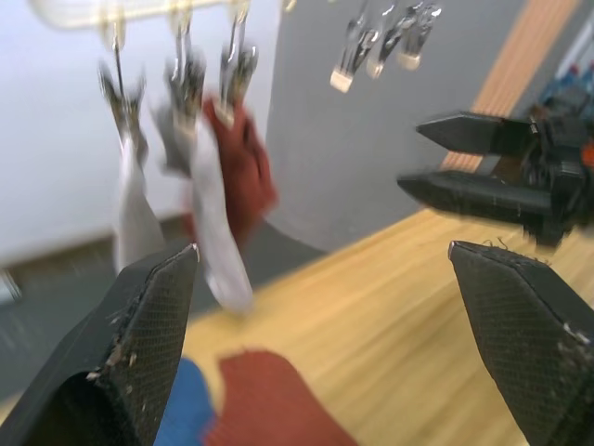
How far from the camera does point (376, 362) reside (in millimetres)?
313

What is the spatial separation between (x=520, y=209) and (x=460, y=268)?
0.316 ft

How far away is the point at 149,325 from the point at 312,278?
1.014 ft

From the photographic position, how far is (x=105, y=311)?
6.5 centimetres

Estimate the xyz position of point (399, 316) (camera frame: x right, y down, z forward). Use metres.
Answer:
(0.103, 0.095, 0.354)

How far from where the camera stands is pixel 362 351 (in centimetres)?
31.9

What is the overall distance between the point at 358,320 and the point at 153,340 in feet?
0.97

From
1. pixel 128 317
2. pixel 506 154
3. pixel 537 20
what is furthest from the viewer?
pixel 537 20

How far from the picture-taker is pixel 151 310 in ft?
0.23

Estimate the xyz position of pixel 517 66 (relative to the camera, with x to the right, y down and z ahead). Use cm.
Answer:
(27.6, -18.8, 44.5)

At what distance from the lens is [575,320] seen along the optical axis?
62 mm

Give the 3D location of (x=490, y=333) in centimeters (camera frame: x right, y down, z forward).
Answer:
(4.6, 2.7, 8.5)

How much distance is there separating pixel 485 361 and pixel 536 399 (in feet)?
0.06

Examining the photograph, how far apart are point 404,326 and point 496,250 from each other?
0.28 metres

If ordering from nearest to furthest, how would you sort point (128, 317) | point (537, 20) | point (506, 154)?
point (128, 317) < point (506, 154) < point (537, 20)

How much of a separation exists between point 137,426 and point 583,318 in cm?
8.0

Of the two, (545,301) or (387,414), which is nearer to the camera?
(545,301)

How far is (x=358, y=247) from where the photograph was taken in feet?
1.36

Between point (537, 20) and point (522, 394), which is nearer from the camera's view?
point (522, 394)

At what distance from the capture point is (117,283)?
7.3 cm

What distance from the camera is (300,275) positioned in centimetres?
37.3

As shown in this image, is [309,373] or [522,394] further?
[309,373]

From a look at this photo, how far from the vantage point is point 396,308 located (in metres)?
0.36
